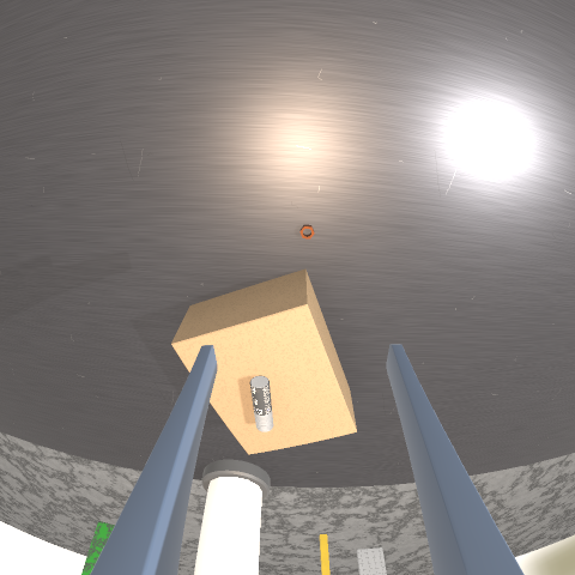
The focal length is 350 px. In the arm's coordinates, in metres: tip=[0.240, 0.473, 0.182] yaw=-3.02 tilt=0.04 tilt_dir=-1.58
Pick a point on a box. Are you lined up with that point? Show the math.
Box: pixel (276, 351)
Spot straight below the gripper: (300, 221)
Error right in the picture ≈ -0.018 m
Error up in the picture ≈ -0.076 m
Picture right, in the arm's axes = (cos(yaw), sin(yaw)) = (cos(-3.02), sin(-3.02)) = (-0.993, -0.121)
Picture up, in the arm's axes = (-sin(yaw), cos(yaw)) = (0.121, -0.993)
Move = error right · picture right + error up · picture up = -0.018 · (-0.993, -0.121) + (-0.076) · (0.121, -0.993) = (0.009, 0.078) m
New position = tip + move = (0.240, 0.473) + (0.009, 0.078) = (0.249, 0.551) m
Distance to move = √(0.009² + 0.078²) = 0.079 m
Lined up (within 0.02 m)? 0.079 ≥ 0.02, so no
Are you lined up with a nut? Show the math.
Nut: pixel (307, 236)
Spot straight below the gripper: (300, 221)
Error right in the picture ≈ 0.005 m
Error up in the picture ≈ -0.011 m
Picture right, in the arm's axes = (cos(yaw), sin(yaw)) = (cos(-3.02), sin(-3.02)) = (-0.993, -0.121)
Picture up, in the arm's axes = (-sin(yaw), cos(yaw)) = (0.121, -0.993)
Move = error right · picture right + error up · picture up = 0.005 · (-0.993, -0.121) + (-0.011) · (0.121, -0.993) = (-0.006, 0.010) m
New position = tip + move = (0.240, 0.473) + (-0.006, 0.010) = (0.234, 0.483) m
Distance to move = √((-0.006)² + 0.010²) = 0.012 m
Lined up (within 0.02 m)? 0.012 < 0.02, so yes
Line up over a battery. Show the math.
Battery: pixel (261, 403)
Spot straight below the gripper: (300, 221)
Error right in the picture ≈ -0.030 m
Error up in the picture ≈ -0.114 m
Picture right, in the arm's axes = (cos(yaw), sin(yaw)) = (cos(-3.02), sin(-3.02)) = (-0.993, -0.121)
Picture up, in the arm's axes = (-sin(yaw), cos(yaw)) = (0.121, -0.993)
Move = error right · picture right + error up · picture up = -0.030 · (-0.993, -0.121) + (-0.114) · (0.121, -0.993) = (0.016, 0.117) m
New position = tip + move = (0.240, 0.473) + (0.016, 0.117) = (0.256, 0.590) m
Distance to move = √(0.016² + 0.117²) = 0.118 m
Lined up before the move (within 0.02 m)? 0.118 ≥ 0.02, so no
